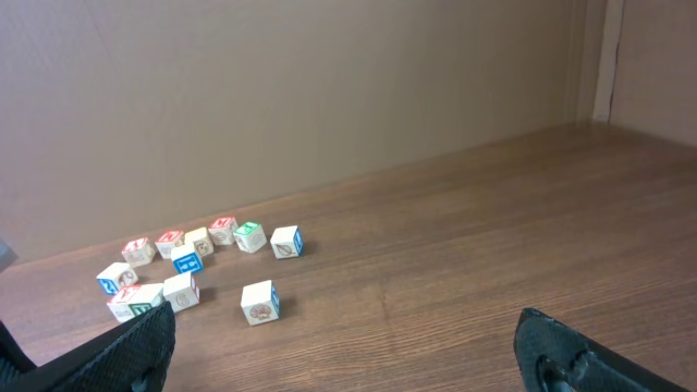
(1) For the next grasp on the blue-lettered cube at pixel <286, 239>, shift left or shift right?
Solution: For alignment with the blue-lettered cube at pixel <286, 239>, the direction of travel is left.
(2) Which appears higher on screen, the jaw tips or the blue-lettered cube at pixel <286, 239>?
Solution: In the frame, the blue-lettered cube at pixel <286, 239> appears higher than the jaw tips.
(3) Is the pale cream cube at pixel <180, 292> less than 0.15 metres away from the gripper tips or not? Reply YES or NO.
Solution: NO.
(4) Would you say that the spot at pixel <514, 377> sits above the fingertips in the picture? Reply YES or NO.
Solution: NO.
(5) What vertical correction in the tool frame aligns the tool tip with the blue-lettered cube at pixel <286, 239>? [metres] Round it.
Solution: In the gripper's own frame, the vertical correction needed to align with the blue-lettered cube at pixel <286, 239> is 0.16 metres down.
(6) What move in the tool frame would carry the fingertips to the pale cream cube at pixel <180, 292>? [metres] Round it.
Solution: The TCP reaches the pale cream cube at pixel <180, 292> after a tool-frame translation of 0.19 metres left, 0.19 metres down and 0.24 metres forward.
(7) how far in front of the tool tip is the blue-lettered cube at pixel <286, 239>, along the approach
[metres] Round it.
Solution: The along-axis distance from the fingertips to the blue-lettered cube at pixel <286, 239> works out to 0.31 metres.
